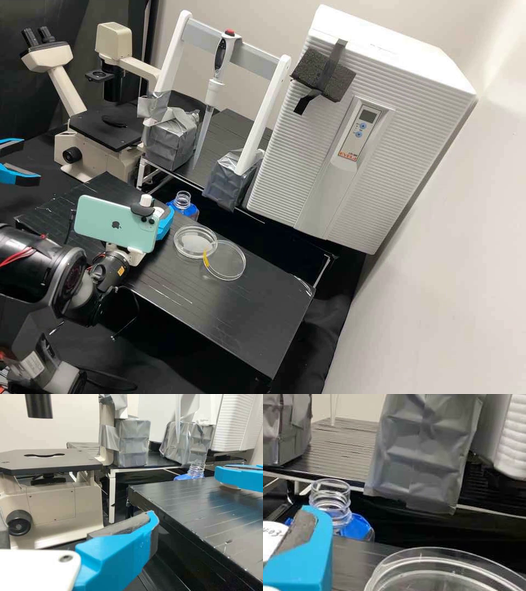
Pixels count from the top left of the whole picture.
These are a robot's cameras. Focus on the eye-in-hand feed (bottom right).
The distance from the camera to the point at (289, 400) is 34.6 centimeters.
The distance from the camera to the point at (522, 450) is 27.2 centimeters.
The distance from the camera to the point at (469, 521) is 61.2 centimeters.
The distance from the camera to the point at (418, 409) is 28.7 centimeters.
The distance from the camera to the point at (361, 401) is 94.6 centimeters.
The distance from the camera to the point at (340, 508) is 26.3 centimeters.
